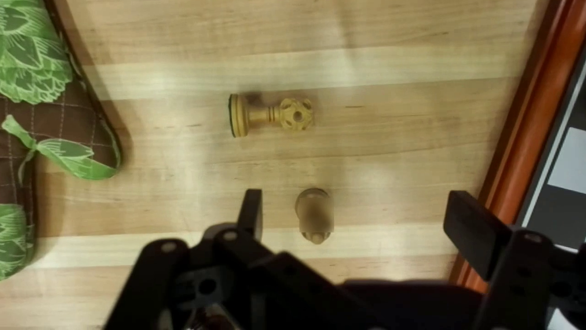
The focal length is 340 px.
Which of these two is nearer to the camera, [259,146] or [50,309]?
[259,146]

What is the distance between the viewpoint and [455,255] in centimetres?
25.5

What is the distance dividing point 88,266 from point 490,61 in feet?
1.12

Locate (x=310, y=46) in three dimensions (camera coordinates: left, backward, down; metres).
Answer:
(-0.012, -0.241, -0.085)

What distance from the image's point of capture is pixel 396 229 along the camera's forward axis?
25.4 centimetres

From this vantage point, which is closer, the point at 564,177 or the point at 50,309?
the point at 564,177

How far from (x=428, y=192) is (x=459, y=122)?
0.06 metres

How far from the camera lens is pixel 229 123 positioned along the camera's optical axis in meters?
0.25

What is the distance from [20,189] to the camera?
240 millimetres

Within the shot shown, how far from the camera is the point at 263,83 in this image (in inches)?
9.69

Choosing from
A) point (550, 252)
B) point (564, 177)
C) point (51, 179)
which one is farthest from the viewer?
point (51, 179)

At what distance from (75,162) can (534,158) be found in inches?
12.40

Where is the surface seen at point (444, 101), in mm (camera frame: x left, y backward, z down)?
(-109, -242, -46)

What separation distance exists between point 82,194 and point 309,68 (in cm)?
19.9

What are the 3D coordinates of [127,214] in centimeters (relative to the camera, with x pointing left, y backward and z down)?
(12.9, -26.1, 3.8)

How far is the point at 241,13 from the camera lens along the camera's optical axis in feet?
0.79

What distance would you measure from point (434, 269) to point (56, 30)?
326mm

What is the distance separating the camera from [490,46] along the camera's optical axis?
0.23 m

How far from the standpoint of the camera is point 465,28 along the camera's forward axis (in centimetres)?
23.4

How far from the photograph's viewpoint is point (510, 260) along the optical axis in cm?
9.6

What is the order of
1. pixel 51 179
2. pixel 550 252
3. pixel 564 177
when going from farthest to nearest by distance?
1. pixel 51 179
2. pixel 564 177
3. pixel 550 252

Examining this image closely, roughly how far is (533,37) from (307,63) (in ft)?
0.52

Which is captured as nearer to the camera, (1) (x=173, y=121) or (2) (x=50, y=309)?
(1) (x=173, y=121)
